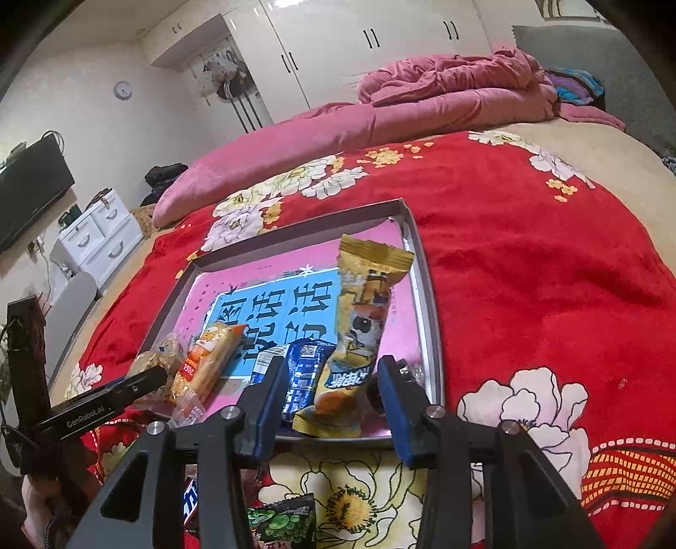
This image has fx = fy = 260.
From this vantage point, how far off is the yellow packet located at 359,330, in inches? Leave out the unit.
4.9
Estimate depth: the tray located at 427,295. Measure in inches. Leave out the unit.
6.7
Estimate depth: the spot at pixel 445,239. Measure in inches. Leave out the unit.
8.8
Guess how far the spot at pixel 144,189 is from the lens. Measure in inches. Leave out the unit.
66.6
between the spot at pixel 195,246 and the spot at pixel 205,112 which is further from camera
spot at pixel 205,112
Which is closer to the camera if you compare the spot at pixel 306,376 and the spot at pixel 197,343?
spot at pixel 306,376
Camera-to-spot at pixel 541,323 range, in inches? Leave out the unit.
5.7
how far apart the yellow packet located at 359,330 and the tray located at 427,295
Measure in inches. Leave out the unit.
2.7
